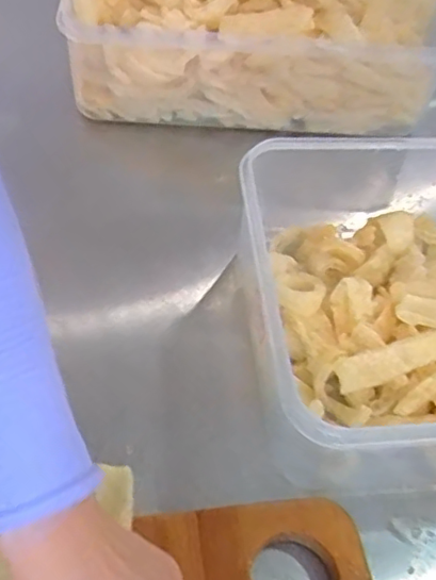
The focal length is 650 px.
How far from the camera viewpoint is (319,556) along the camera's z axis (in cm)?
39.5

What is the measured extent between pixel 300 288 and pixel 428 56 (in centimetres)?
25.2

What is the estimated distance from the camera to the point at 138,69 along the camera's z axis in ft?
1.93

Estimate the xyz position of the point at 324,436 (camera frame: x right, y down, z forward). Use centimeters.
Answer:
(5.6, 7.8, 34.9)

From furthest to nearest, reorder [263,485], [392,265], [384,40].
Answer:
[384,40] > [392,265] > [263,485]

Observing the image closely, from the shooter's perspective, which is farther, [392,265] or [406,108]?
[406,108]

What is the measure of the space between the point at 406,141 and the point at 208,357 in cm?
22.5

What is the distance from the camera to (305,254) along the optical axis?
1.698ft

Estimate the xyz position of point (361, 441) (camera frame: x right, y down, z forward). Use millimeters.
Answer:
(77, 81, 353)

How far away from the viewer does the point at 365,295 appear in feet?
1.58

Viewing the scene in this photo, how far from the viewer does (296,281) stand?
0.49 metres

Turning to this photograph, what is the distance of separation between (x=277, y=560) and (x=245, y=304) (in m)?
0.19

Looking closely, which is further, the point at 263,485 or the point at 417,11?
the point at 417,11

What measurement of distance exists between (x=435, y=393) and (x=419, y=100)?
12.01 inches

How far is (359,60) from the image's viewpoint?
56.7cm

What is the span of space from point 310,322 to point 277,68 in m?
0.25

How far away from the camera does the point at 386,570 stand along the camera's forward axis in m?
0.41

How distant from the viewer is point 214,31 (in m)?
0.57

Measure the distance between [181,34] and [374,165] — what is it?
21.0cm

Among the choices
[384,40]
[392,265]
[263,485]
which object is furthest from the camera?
[384,40]

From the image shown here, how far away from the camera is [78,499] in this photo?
305mm

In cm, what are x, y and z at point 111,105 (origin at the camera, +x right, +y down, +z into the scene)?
(-10.1, -17.5, 61.1)

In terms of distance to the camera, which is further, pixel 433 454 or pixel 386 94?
pixel 386 94
